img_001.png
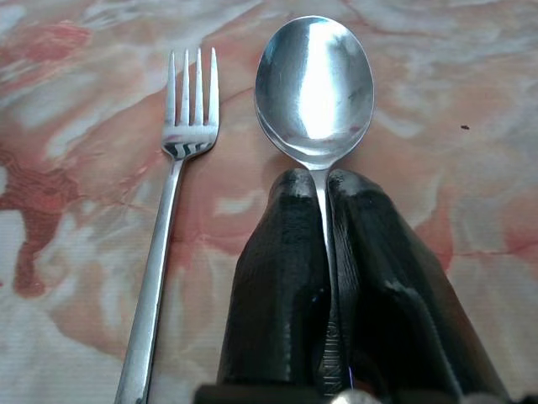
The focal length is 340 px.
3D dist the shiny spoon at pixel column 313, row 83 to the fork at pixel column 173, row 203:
68 millimetres
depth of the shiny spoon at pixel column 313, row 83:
127 millimetres
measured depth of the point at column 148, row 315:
99 millimetres
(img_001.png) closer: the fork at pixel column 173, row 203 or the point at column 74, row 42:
The fork at pixel column 173, row 203
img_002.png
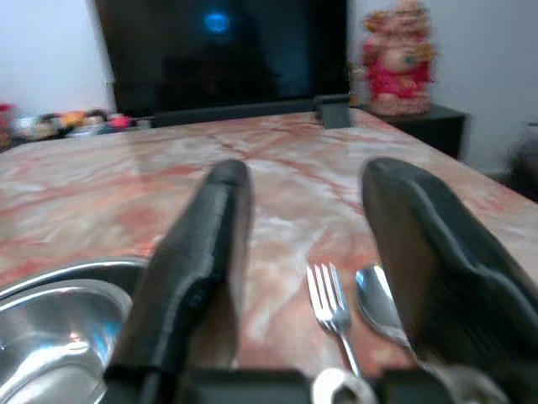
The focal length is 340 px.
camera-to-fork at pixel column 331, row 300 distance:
238 millimetres
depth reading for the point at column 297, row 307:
236 millimetres
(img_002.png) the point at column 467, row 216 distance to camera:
65 millimetres
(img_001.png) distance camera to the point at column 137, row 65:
180 millimetres
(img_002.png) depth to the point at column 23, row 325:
195 millimetres
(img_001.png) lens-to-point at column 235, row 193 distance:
124 millimetres
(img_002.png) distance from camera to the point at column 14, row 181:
568 millimetres
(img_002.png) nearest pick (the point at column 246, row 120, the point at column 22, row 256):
The point at column 22, row 256
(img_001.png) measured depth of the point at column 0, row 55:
194 millimetres
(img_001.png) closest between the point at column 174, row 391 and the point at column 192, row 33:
The point at column 174, row 391
